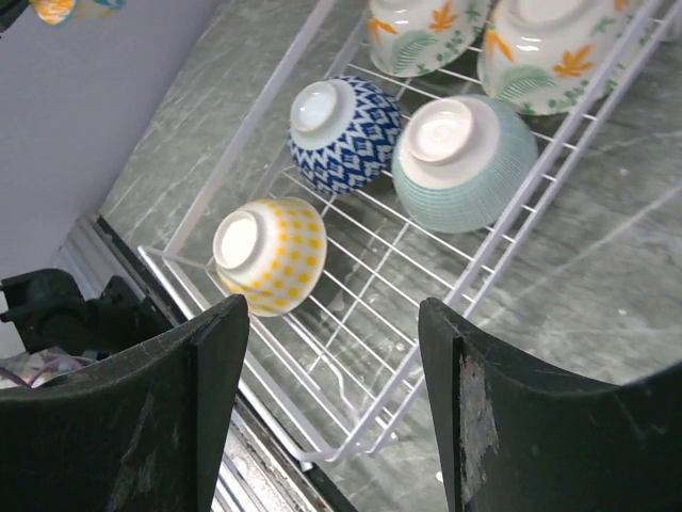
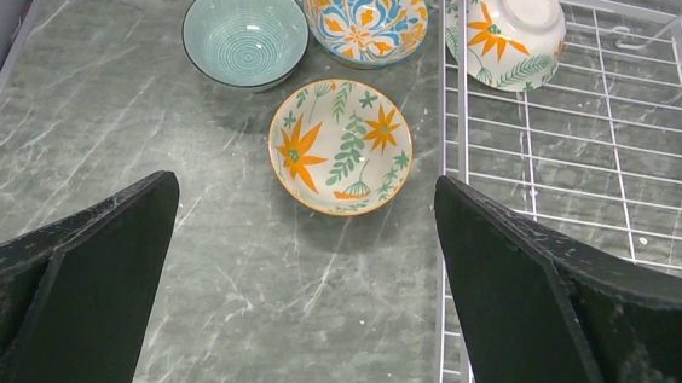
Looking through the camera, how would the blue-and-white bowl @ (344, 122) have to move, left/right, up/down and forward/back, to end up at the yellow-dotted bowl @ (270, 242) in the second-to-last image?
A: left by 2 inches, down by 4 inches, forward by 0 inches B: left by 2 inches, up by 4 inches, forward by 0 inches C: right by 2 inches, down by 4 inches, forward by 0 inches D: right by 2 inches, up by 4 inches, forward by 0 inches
A
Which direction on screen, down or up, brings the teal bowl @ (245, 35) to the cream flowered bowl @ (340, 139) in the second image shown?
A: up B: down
B
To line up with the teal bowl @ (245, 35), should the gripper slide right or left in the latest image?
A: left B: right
A
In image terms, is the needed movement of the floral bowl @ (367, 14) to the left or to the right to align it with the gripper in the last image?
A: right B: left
B
